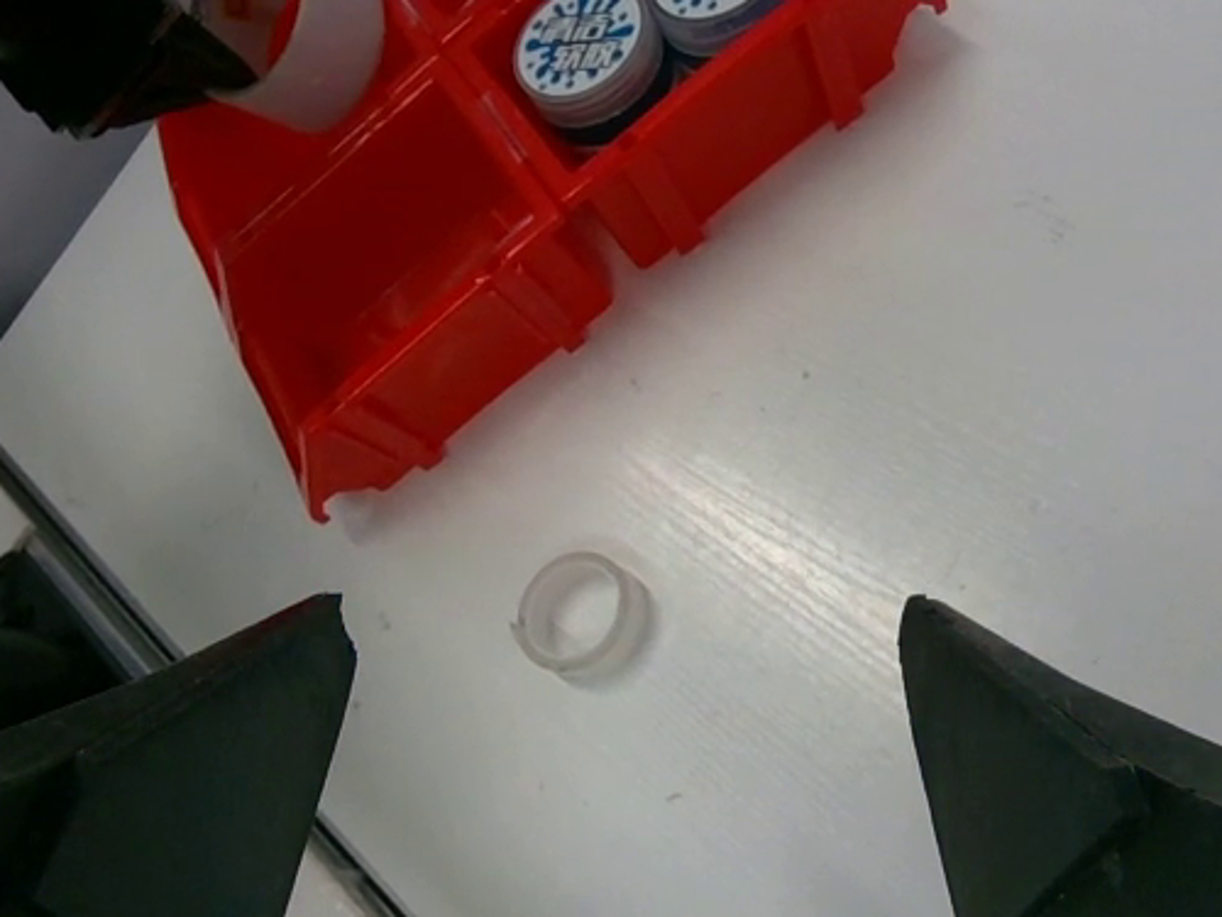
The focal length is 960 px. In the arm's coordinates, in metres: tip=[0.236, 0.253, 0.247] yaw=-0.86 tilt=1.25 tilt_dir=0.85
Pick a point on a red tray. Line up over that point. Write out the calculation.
Red tray: pixel (402, 257)
Where the gripper would land: (892, 753)
Gap right in the picture ≈ -0.220 m
Gap up in the picture ≈ 0.246 m
Picture right, in the arm's axes = (cos(yaw), sin(yaw)) = (cos(-0.86), sin(-0.86)) = (0.652, -0.758)
Picture up, in the arm's axes = (-sin(yaw), cos(yaw)) = (0.758, 0.652)
Move = gap right × picture right + gap up × picture up = -0.220 × (0.652, -0.758) + 0.246 × (0.758, 0.652) = (0.043, 0.327) m
Goal = tip + move = (0.236, 0.253) + (0.043, 0.327) = (0.279, 0.580) m
Length of the move = √(0.043² + 0.327²) = 0.330 m
Already lined up (within 0.02 m)? 0.330 ≥ 0.02, so no
